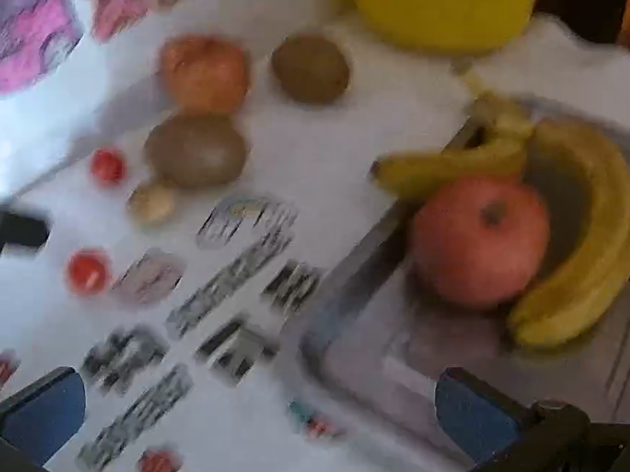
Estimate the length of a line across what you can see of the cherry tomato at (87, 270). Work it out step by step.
True span ~ 2.6 cm
Opposite edges: (87, 250), (87, 296)
Span in the image = 296 - 250 = 46 px
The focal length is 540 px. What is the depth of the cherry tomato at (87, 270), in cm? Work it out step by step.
Depth = focal length * true span / span in the image = 540 * 2.6 / 46 = 30.5 cm
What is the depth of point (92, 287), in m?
0.29
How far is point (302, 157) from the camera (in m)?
0.37
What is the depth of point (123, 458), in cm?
23.2
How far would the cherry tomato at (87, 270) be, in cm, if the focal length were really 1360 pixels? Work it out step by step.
Depth = focal length * true span / span in the image = 1360 * 2.6 / 46 = 76.9 cm
